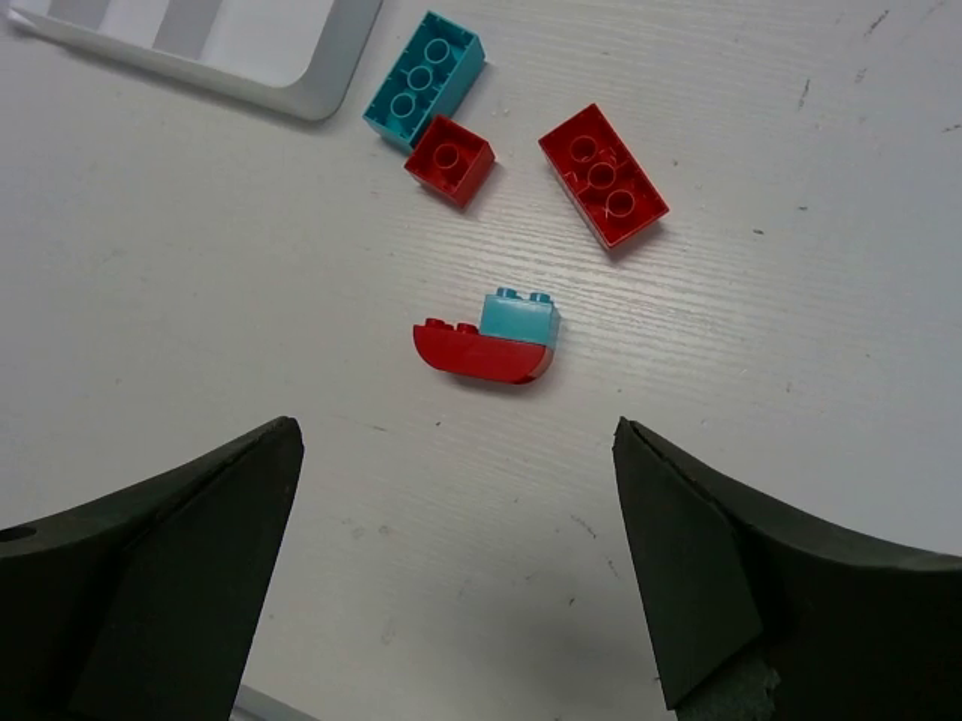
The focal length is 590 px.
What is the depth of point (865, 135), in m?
0.27
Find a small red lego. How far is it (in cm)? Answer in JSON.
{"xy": [606, 184], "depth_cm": 27.8}
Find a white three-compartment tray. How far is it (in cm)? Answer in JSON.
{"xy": [286, 56], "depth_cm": 33.8}
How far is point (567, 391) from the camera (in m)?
0.29
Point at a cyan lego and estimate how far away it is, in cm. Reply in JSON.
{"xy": [439, 66], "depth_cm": 29.5}
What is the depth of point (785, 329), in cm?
26.9
